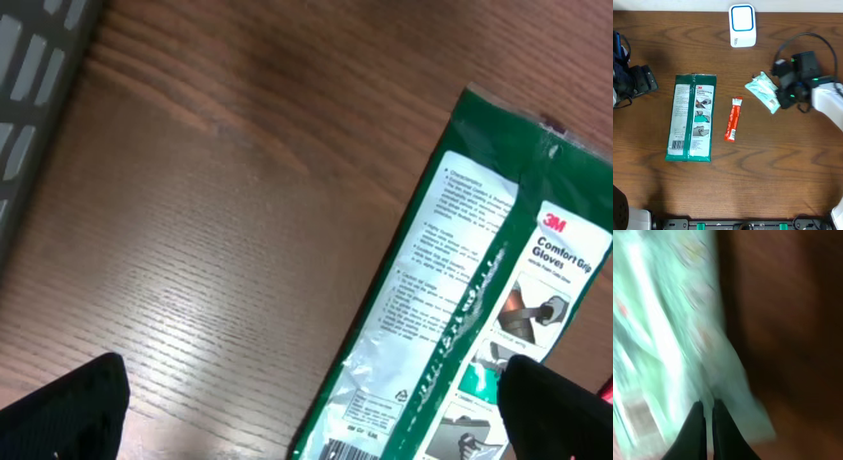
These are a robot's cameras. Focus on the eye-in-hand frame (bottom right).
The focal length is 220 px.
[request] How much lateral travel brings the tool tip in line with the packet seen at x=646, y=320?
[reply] Estimate: 3.3 centimetres to the left.
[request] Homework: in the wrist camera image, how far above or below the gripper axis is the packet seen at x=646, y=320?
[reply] I'd say 3.0 centimetres up.
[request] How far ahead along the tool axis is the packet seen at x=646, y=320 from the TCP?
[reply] Estimated 4.4 centimetres.
